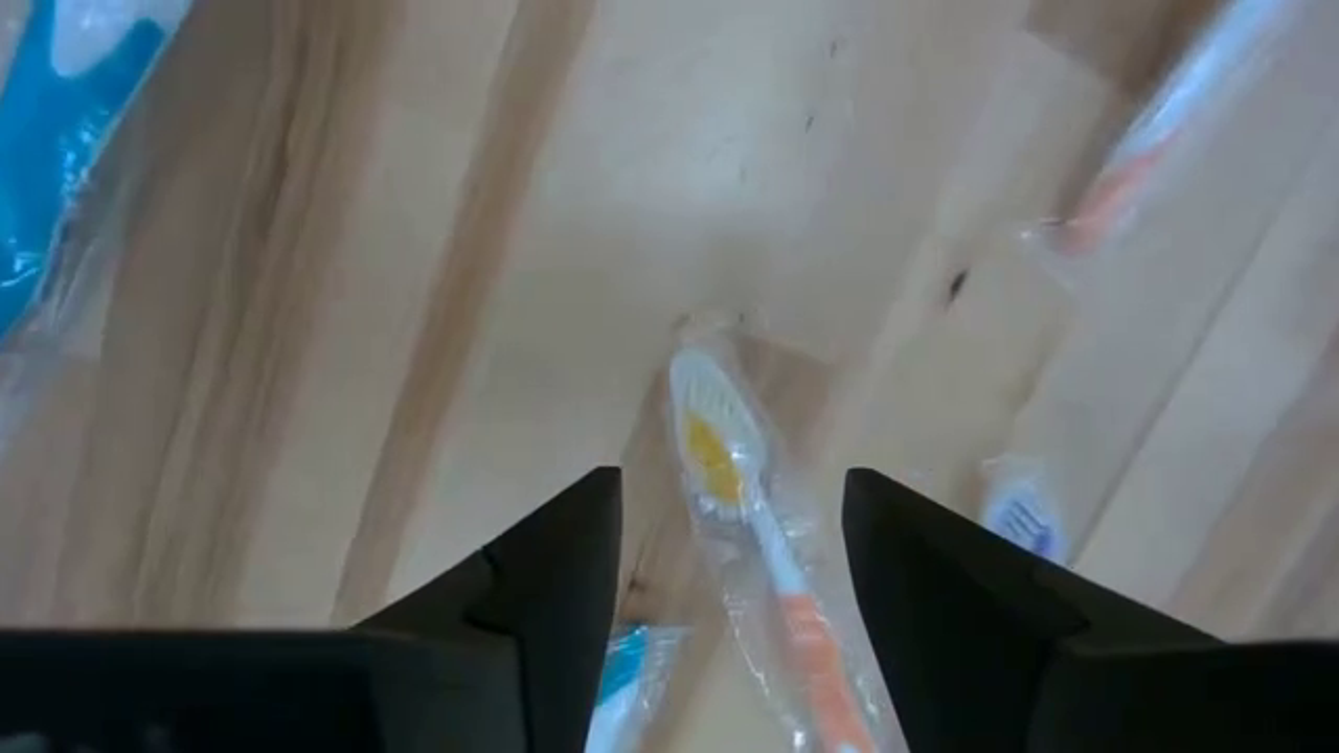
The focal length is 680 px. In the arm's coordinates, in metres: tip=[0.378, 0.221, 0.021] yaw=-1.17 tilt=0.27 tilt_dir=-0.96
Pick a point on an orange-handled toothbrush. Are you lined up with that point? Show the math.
Orange-handled toothbrush: pixel (737, 498)
Going straight down, the gripper lands at: (684, 428)
Offset right in the picture ≈ 0.012 m
Offset up in the picture ≈ -0.017 m
Picture right, in the arm's axes = (cos(yaw), sin(yaw)) = (cos(-1.17), sin(-1.17)) = (0.390, -0.921)
Picture up, in the arm's axes = (-sin(yaw), cos(yaw)) = (0.921, 0.390)
Move = offset right × picture right + offset up × picture up = 0.012 × (0.390, -0.921) + (-0.017) × (0.921, 0.390) = (-0.011, -0.018) m
Target = tip + move = (0.378, 0.221) + (-0.011, -0.018) = (0.367, 0.203) m
Length of the move = √((-0.011)² + (-0.018)²) = 0.021 m
Lined up (within 0.02 m)? 0.021 ≥ 0.02, so no
